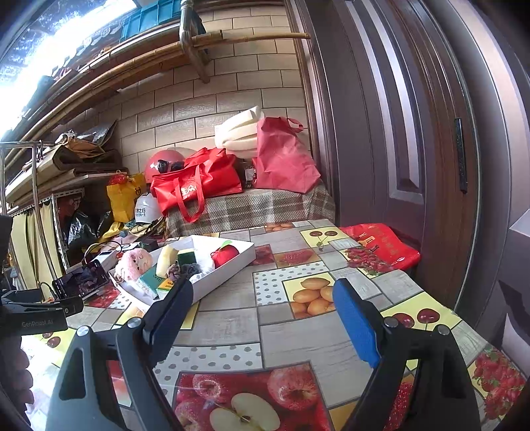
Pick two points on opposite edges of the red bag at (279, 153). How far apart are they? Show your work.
Actual size ~ 22.0 cm
Endpoints: (257, 152), (310, 156)
Apparent size = sqrt((310 - 257)**2 + (156 - 152)**2) = 53 px
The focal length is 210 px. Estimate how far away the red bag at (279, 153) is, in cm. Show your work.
Depth = focal length * actual size / apparent size = 210 * 22.0 / 53 = 87.2 cm
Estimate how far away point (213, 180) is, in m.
0.811
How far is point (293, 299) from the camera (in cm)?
33.8
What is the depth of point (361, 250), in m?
0.464
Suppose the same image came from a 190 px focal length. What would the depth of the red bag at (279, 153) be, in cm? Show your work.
Depth = focal length * actual size / apparent size = 190 * 22.0 / 53 = 78.9 cm
